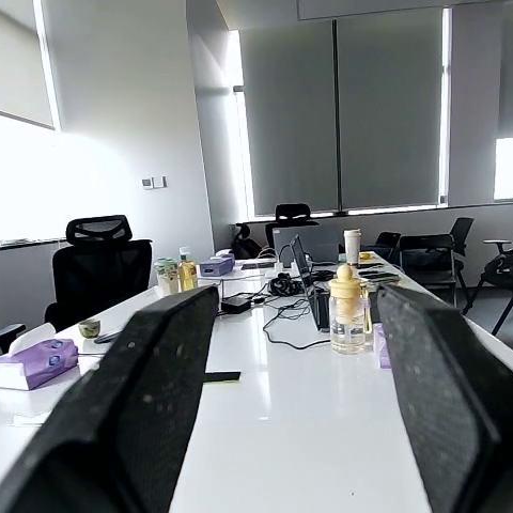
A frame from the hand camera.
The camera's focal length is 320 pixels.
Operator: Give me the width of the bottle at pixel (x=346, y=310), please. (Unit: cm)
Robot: 7.3
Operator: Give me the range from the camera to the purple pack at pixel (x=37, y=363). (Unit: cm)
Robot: 63.8
